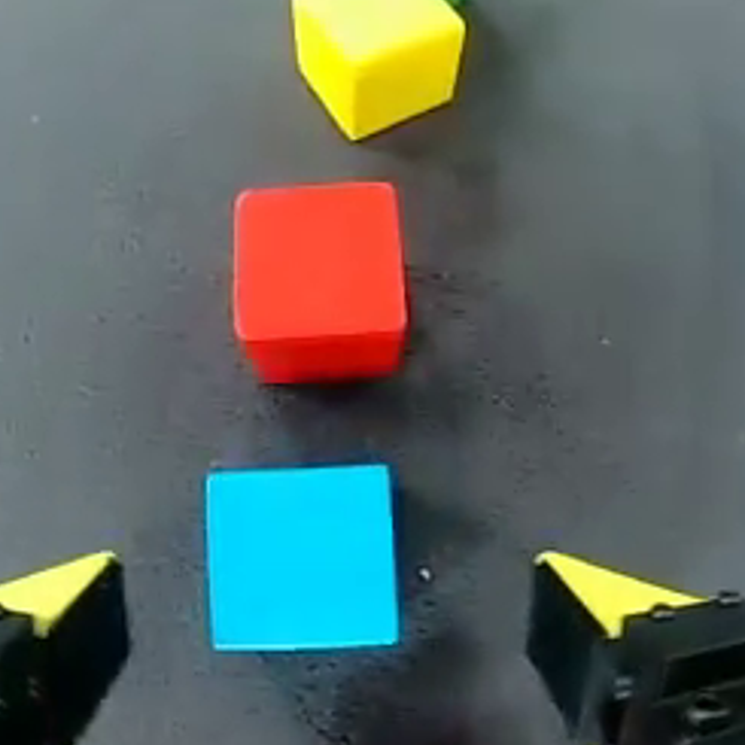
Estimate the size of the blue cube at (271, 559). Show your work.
True size ≈ 3.1 cm
Edges: (203, 562), (395, 555)
Size in pixels = √((395 − 203)² + (562 − 555)²) = 192 px
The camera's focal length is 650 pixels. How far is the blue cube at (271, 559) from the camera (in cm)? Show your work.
Depth = focal length × true size / size in pixels = 650 × 3.1 / 192 = 10.5 cm
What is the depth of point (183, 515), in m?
0.128
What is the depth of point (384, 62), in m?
0.133
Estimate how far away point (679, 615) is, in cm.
7.2
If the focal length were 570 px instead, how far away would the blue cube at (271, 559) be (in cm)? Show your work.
Depth = focal length × true size / size in pixels = 570 × 3.1 / 192 = 9.2 cm
